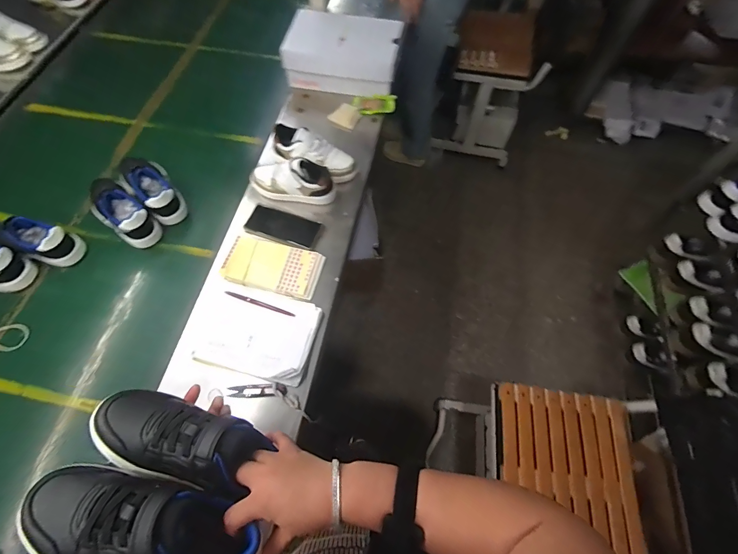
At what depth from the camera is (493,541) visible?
0.296 metres

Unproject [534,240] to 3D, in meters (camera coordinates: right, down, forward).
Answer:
(0.737, -0.163, 1.630)

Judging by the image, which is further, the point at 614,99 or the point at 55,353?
the point at 614,99

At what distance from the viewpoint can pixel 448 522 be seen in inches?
12.53

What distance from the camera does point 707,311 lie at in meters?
0.985

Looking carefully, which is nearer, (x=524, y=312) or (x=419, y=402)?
(x=419, y=402)

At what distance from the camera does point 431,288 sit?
150.1cm

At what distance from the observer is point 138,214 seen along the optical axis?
29.42 inches

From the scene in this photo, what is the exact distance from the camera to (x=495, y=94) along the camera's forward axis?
1568 millimetres

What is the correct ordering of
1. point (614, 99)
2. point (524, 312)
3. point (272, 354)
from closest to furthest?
point (272, 354)
point (524, 312)
point (614, 99)

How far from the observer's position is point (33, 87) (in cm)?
101.4

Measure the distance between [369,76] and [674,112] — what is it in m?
1.835

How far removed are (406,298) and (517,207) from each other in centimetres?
73.5

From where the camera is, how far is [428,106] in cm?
147.6

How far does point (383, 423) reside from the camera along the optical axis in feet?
4.004

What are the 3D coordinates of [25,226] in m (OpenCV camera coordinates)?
(-0.709, -0.104, 0.727)

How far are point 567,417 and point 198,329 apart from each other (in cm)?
82.1

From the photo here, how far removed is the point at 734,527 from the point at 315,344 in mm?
816

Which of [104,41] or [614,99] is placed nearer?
[104,41]

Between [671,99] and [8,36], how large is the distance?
8.861 ft

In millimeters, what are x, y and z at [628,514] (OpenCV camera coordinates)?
(524, 480, 747)

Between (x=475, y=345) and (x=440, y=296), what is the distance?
0.772ft

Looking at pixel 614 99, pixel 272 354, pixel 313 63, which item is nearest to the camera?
pixel 272 354
